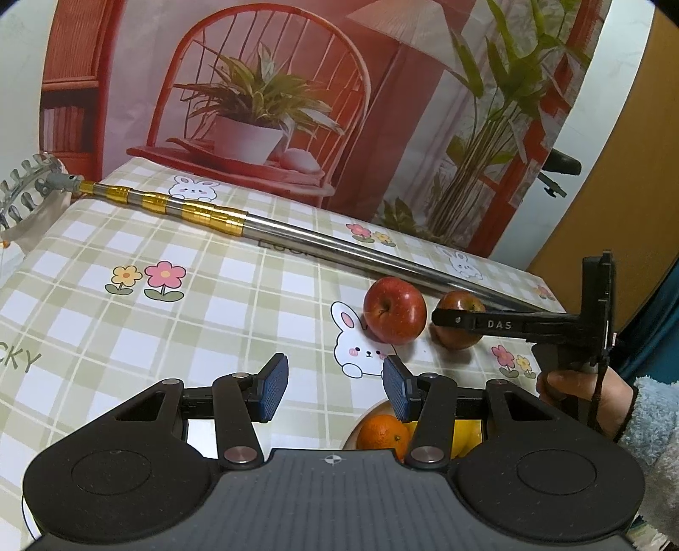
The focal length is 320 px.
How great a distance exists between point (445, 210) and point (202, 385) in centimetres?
70.1

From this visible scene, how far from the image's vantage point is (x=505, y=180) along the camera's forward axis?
2.302 ft

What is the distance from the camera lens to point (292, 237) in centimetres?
36.7

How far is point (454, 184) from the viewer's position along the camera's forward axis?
2.289 ft

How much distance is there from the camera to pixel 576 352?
8.42 inches

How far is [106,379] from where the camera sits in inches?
7.04

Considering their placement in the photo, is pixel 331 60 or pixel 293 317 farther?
pixel 331 60

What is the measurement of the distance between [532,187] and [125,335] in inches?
47.31

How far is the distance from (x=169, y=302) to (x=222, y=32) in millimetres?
503

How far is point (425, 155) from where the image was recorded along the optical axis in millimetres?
647

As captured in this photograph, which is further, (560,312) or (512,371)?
(560,312)

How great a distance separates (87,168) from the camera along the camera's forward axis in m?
0.51

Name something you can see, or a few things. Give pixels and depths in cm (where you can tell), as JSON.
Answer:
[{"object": "printed backdrop", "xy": [382, 106], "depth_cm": 56.3}, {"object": "red chair", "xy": [263, 85], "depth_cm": 50.3}, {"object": "tan panel", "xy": [628, 191]}, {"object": "potted plant", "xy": [251, 123], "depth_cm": 55.0}]

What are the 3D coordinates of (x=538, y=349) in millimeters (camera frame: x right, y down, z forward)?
(192, 60, 250)

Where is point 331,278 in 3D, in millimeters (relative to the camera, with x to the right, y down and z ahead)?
(-3, -9, 367)

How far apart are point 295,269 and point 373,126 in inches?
16.07

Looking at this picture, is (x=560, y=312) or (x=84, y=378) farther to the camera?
(x=560, y=312)

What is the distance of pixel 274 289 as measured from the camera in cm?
31.9
